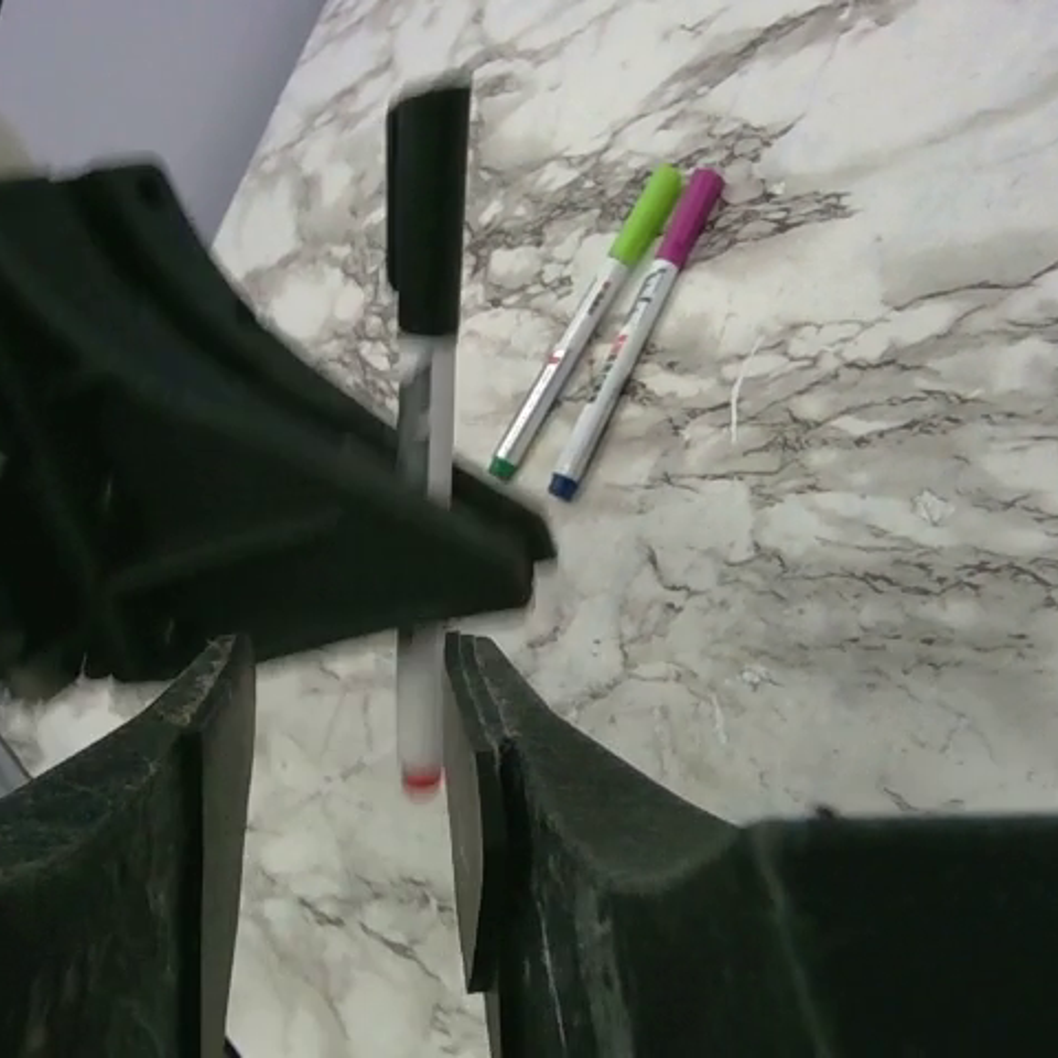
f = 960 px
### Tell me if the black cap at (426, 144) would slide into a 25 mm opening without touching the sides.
Yes

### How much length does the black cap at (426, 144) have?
38 mm

